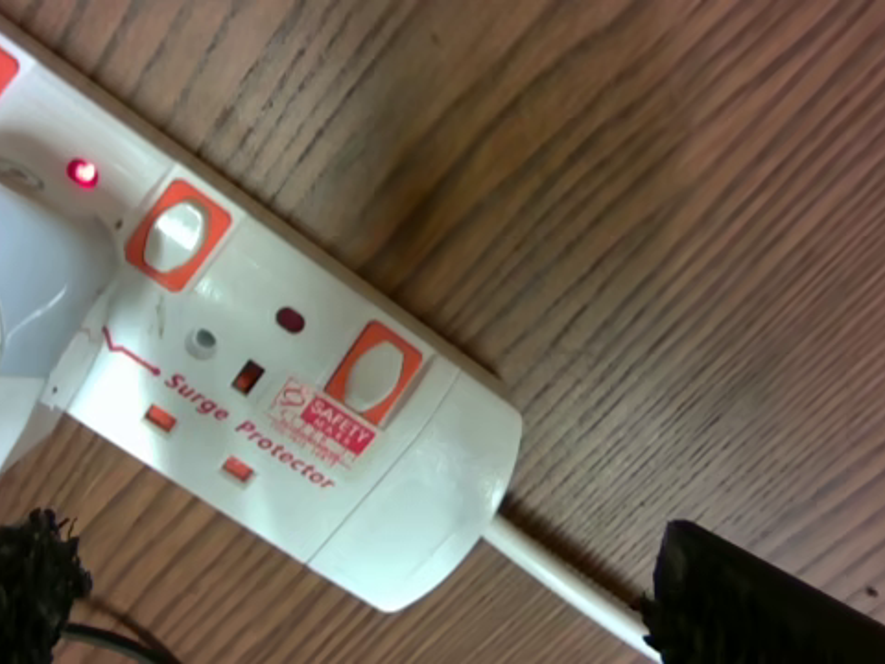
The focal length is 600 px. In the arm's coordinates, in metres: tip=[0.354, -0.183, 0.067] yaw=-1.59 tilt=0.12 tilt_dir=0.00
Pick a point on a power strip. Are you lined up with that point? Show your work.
Power strip: at (270, 384)
Spot straight below the gripper: (370, 417)
Error right in the image ≈ -0.023 m
Error up in the image ≈ 0.008 m
Image right, in the arm's axes = (cos(yaw), sin(yaw)) = (cos(-1.59), sin(-1.59)) = (-0.019, -1.000)
Image up, in the arm's axes = (-sin(yaw), cos(yaw)) = (1.000, -0.019)
Move = error right · image right + error up · image up = -0.023 · (-0.019, -1.000) + 0.008 · (1.000, -0.019) = (0.008, 0.023) m
Target = tip + move = (0.354, -0.183) + (0.008, 0.023) = (0.362, -0.160) m
Distance to move = √(0.008² + 0.023²) = 0.024 m
Lined up (within 0.02 m)? 0.024 ≥ 0.02, so no
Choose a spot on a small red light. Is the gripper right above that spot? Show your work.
Small red light: at (82, 168)
Spot straight below the gripper: (370, 417)
Error right in the image ≈ -0.062 m
Error up in the image ≈ 0.056 m
Image right, in the arm's axes = (cos(yaw), sin(yaw)) = (cos(-1.59), sin(-1.59)) = (-0.019, -1.000)
Image up, in the arm's axes = (-sin(yaw), cos(yaw)) = (1.000, -0.019)
Move = error right · image right + error up · image up = -0.062 · (-0.019, -1.000) + 0.056 · (1.000, -0.019) = (0.057, 0.061) m
Target = tip + move = (0.354, -0.183) + (0.057, 0.061) = (0.411, -0.122) m
Distance to move = √(0.057² + 0.061²) = 0.083 m
Lined up (within 0.02 m)? 0.083 ≥ 0.02, so no
